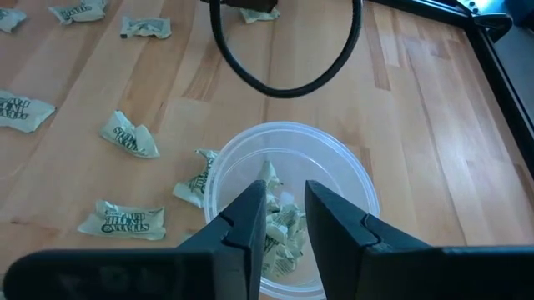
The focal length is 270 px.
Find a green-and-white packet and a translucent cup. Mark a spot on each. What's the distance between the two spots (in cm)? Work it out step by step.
Green-and-white packet: at (118, 221), depth ≈ 19.9 cm
Translucent cup: at (309, 155), depth ≈ 20.0 cm
Gap across the image ≈ 14.9 cm
Depth gap = 20.0 − 19.9 = 0.1 cm
Total distance = √(gap across the image² + depth gap²) = √(14.9² + 0.1²) = 14.9 cm
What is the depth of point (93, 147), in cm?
22.9
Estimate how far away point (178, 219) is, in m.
0.218
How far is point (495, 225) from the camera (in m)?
0.289
